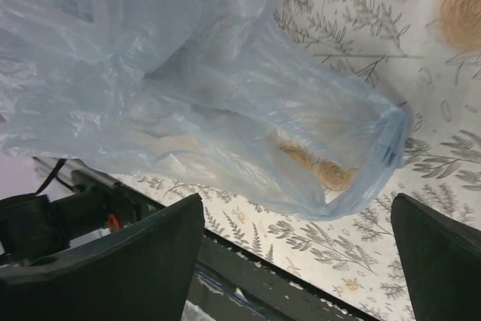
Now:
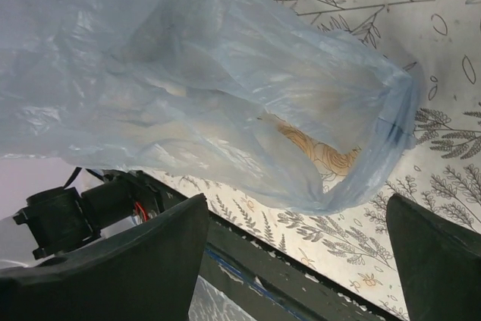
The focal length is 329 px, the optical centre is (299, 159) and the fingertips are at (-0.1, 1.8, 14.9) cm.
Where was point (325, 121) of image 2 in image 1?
[332, 143]
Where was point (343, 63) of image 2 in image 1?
[348, 97]
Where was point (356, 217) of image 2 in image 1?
[345, 227]
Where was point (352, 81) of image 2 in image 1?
[354, 112]
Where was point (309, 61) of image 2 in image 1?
[320, 93]
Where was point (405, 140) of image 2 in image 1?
[397, 160]
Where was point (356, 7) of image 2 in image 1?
[361, 55]
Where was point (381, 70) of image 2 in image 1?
[380, 105]
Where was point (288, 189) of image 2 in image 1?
[293, 198]
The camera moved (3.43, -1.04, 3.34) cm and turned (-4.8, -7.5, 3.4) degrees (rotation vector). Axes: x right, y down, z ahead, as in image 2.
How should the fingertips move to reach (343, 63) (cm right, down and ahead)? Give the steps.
Match in image 1: (348, 97)
Lens distortion: small
Without the rotation = (348, 97) rotated by (4.8, 7.5, -3.4) degrees = (390, 61)
Shift in x = 390 − 343 = 47 px
Pixels from centre = 390 − 299 = 91 px
Depth = (focal length × move right − pixels from centre × move ahead) / shift = (329 × 3.43 − 91 × 3.34) / 47 = (1128.47 − 303.94) / 47 = 824.53 / 47 = 17.5 cm
Right of the camera = (x − centre x) × depth / focal length = (343 − 299) × 17.5 / 329 = 2.3 cm
Down from the camera = (y − centre y) × depth / focal length = (63 − 159) × 17.5 / 329 = -5.1 cm
Offset = (right, down, depth) − fingertips = (2.3, -5.1, 17.5) − (-0.1, 1.8, 14.9) = (2.4, -6.9, 2.6) cm
Would the fingertips close on that exact spot? no
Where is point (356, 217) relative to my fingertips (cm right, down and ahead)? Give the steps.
Match in image 1: (345, 227)
Lens distortion: small
Without the rotation = (345, 227) rotated by (4.8, 7.5, -3.4) degrees = (392, 196)
Shift in x = 392 − 356 = 36 px
Pixels from centre = 392 − 299 = 93 px
Depth = (focal length × move right − pixels from centre × move ahead) / shift = (329 × 3.43 − 93 × 3.34) / 36 = (1128.47 − 310.62) / 36 = 817.85 / 36 = 22.7 cm
Right of the camera = (x − centre x) × depth / focal length = (356 − 299) × 22.7 / 329 = 3.9 cm
Down from the camera = (y − centre y) × depth / focal length = (217 − 159) × 22.7 / 329 = 4.0 cm
Offset = (right, down, depth) − fingertips = (3.9, 4.0, 22.7) − (-0.1, 1.8, 14.9) = (4.0, 2.2, 7.8) cm
Would the fingertips close on that exact spot? no
